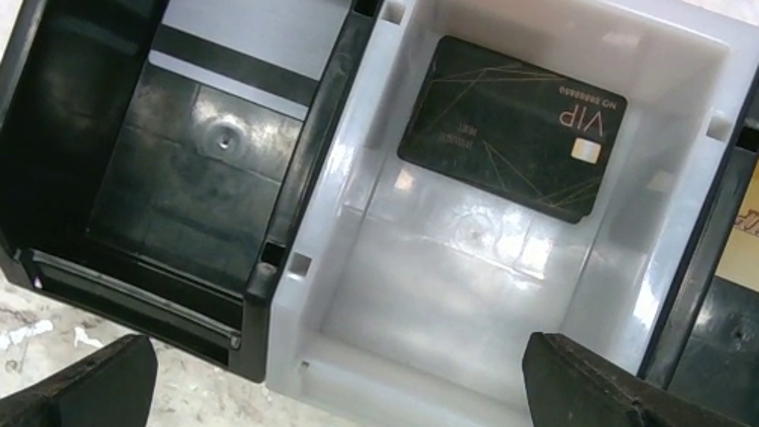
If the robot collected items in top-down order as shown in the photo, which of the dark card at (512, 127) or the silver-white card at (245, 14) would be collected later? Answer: the dark card
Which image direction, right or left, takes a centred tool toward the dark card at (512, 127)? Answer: right
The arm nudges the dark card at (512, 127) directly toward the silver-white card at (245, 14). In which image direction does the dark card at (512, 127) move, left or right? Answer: left
